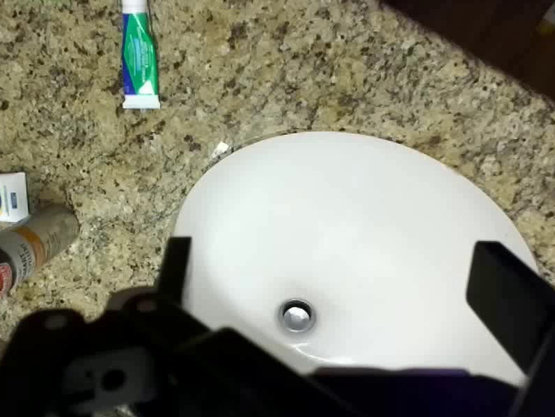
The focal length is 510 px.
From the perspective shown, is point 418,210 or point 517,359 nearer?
point 517,359

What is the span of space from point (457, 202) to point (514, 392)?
1.490ft

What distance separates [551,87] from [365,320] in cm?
96.2

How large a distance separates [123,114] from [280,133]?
6.60 inches

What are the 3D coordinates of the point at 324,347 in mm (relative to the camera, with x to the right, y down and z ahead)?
(52, 159, 593)

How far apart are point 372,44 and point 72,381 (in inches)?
17.66

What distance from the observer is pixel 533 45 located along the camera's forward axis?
1233 millimetres

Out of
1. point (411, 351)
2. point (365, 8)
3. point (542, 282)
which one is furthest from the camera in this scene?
point (411, 351)

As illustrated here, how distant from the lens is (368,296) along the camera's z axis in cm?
56.8

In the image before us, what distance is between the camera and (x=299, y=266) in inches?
22.22

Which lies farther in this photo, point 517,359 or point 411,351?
point 411,351

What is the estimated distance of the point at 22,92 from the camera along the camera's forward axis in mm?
531

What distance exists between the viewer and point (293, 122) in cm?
51.5

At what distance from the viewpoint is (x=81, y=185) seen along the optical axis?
1.826 feet

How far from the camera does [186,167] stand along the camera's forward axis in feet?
1.77

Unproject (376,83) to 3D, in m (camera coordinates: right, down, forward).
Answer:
(0.094, -0.120, 0.496)

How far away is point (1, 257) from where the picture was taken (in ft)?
1.43

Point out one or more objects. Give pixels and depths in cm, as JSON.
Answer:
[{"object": "sink", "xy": [352, 221], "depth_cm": 54.3}, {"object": "green tube", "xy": [141, 58], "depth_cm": 48.8}]
